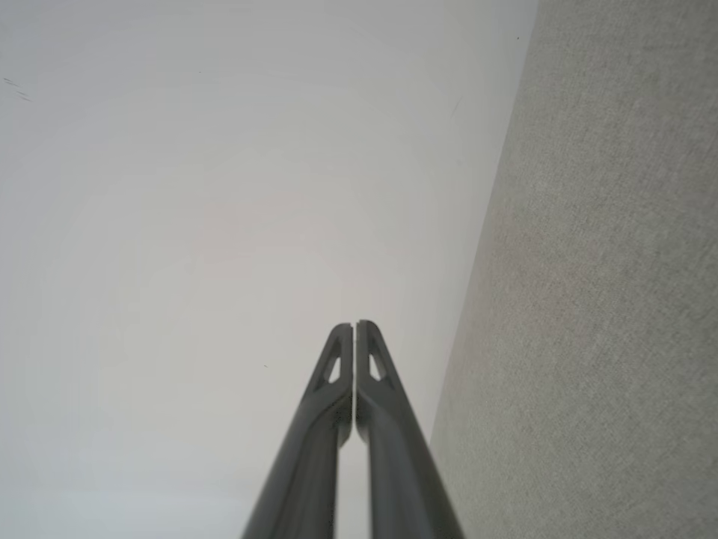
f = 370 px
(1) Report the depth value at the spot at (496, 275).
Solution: 13.5 inches
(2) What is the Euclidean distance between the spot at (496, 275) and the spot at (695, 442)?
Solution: 8.2 inches
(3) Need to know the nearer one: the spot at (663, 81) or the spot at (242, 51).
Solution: the spot at (663, 81)
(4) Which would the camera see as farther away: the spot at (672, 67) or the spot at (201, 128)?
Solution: the spot at (201, 128)
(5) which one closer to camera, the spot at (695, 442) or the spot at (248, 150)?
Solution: the spot at (695, 442)
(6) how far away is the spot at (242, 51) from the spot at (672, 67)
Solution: 15.9 inches
